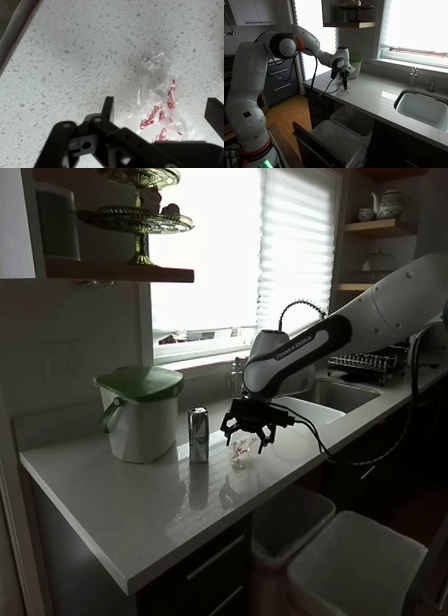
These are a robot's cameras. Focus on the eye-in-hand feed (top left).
closer one (the smooth grey-flecked table at (x=70, y=77), the surface at (x=22, y=146)): The smooth grey-flecked table at (x=70, y=77).
closer one (the surface at (x=94, y=28), the surface at (x=211, y=79)): The surface at (x=94, y=28).
real distance the smooth grey-flecked table at (x=70, y=77) to the surface at (x=88, y=60): 3 centimetres.
camera-to-surface at (x=88, y=60) distance: 18 centimetres.
true distance the surface at (x=94, y=28) to the surface at (x=176, y=35): 9 centimetres.
the surface at (x=163, y=49) distance from lens: 19 centimetres.
the surface at (x=205, y=31) depth from viewpoint: 18 centimetres.
sensor-to-surface at (x=176, y=35) distance: 18 centimetres.
